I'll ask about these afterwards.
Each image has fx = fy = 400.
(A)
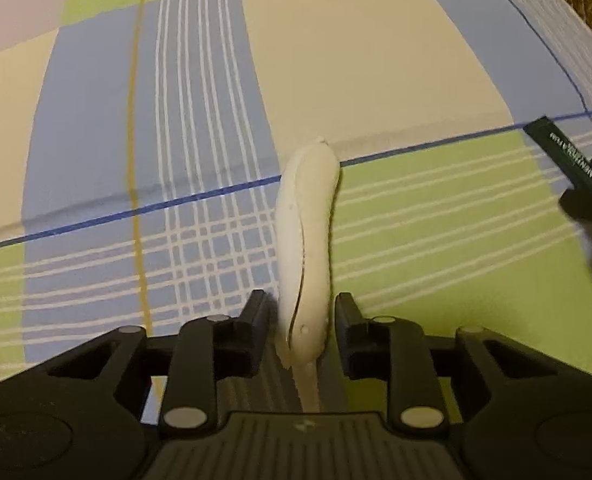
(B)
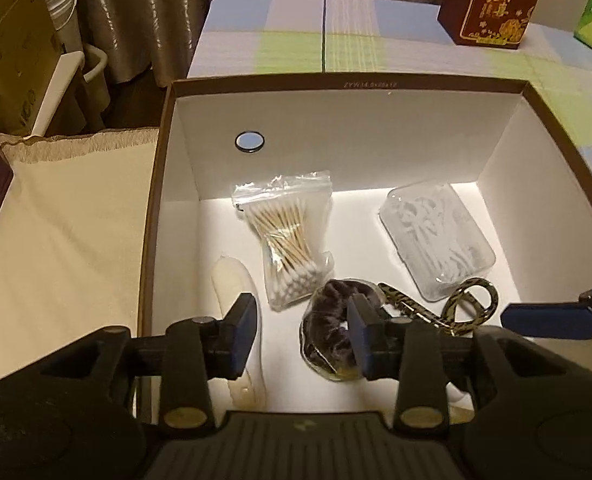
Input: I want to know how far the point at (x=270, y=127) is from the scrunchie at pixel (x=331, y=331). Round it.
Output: Roughly 5 inches in a straight line.
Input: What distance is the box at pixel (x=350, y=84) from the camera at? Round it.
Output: Its depth is about 9 inches.
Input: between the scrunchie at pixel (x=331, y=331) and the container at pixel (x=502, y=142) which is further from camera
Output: The container is farther.
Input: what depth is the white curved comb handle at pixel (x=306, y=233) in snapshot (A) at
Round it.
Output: Its depth is about 7 inches.
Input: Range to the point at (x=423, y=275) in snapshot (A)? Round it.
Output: Looks like 7 inches.
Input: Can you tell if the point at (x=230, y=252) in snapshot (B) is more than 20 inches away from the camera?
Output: Nope
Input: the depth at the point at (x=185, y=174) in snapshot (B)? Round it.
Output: Somewhere near 10 inches.
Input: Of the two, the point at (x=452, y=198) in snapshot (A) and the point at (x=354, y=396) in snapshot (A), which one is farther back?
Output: It's the point at (x=452, y=198) in snapshot (A).
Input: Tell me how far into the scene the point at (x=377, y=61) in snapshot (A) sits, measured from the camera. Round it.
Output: About 9 inches from the camera.
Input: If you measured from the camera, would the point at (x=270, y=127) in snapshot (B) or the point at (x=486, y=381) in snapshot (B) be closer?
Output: The point at (x=486, y=381) in snapshot (B) is closer to the camera.
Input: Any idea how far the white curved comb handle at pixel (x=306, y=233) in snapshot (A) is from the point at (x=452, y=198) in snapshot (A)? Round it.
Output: 3 inches
